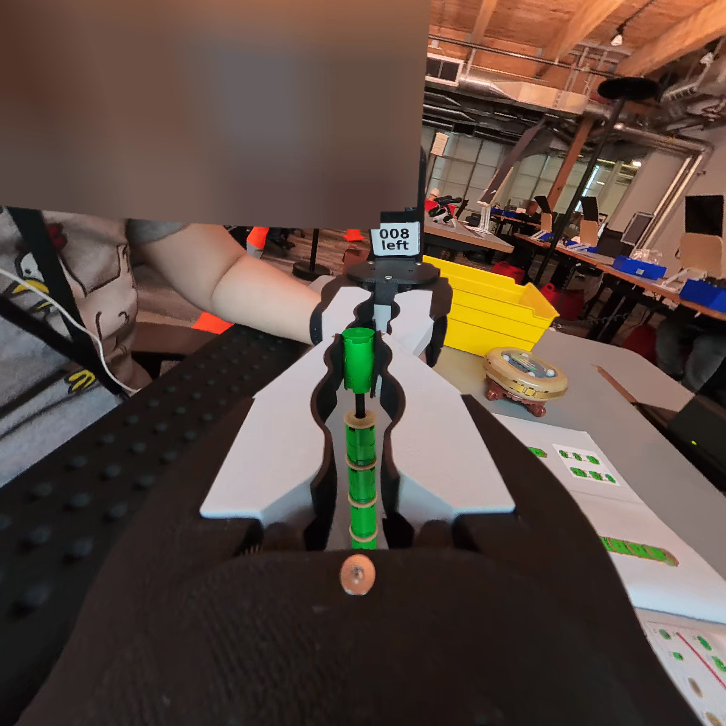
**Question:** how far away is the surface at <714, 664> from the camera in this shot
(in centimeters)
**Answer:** 18.4 centimeters.

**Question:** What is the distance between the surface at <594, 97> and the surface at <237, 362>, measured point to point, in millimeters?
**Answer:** 7439 millimeters.

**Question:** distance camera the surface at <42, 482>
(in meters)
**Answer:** 0.181 meters.

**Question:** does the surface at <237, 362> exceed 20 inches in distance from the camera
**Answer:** Nope.

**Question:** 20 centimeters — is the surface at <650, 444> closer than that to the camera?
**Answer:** Nope.

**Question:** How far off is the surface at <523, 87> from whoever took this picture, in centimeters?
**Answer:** 496.5 centimeters.

